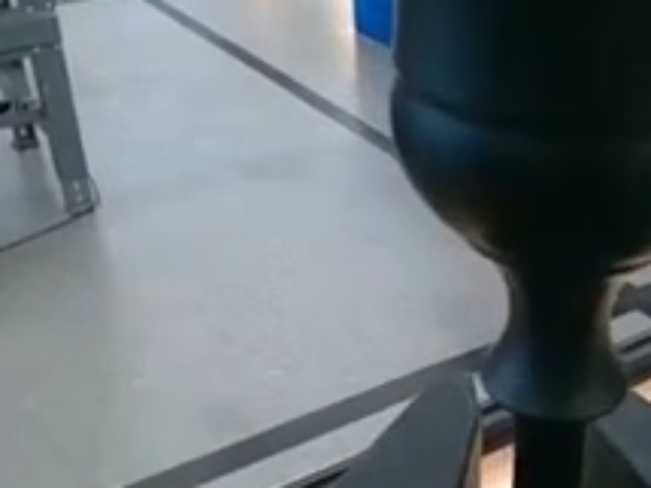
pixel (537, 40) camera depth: 6.6 centimetres
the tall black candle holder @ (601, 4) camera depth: 6.3 centimetres
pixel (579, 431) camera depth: 8.8 centimetres
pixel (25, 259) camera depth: 257.2 centimetres
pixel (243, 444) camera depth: 188.6 centimetres
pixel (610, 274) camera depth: 7.6 centimetres
